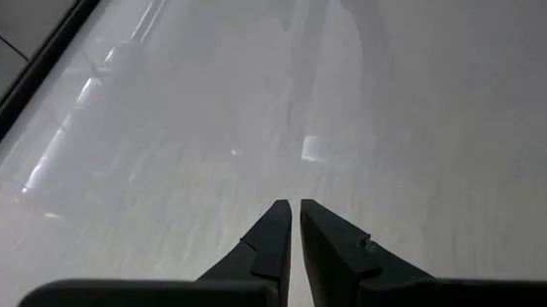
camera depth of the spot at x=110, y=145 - 32.5 cm
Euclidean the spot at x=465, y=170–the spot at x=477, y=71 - 10.9 cm
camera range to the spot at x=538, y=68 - 29.3 cm
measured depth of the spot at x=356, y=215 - 24.8 cm
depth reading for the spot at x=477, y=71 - 30.2 cm
